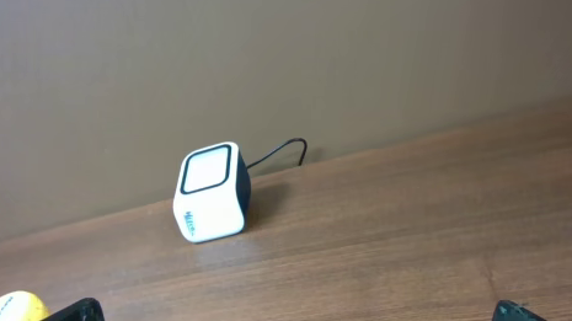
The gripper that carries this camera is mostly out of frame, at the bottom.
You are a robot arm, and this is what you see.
| the round yellow container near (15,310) left-right offset relative to the gripper (centimeters) | left by 24 |
| the white barcode scanner z-depth (centimeters) | 51 |
| the white barcode scanner lateral side relative to the gripper | left |
| TCP approach offset of the round yellow container (centimeters) | 18 |
